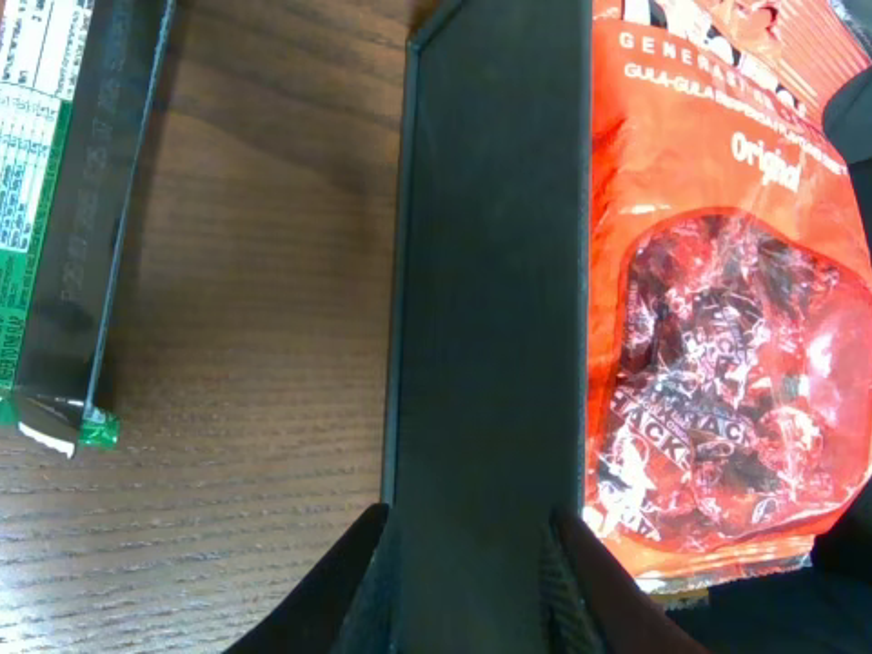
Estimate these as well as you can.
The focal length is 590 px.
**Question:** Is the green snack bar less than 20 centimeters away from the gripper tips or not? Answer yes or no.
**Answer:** yes

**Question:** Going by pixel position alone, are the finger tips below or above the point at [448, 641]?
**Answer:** above

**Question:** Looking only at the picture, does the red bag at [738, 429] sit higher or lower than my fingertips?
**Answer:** higher

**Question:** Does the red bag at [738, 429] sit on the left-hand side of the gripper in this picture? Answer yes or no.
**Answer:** no

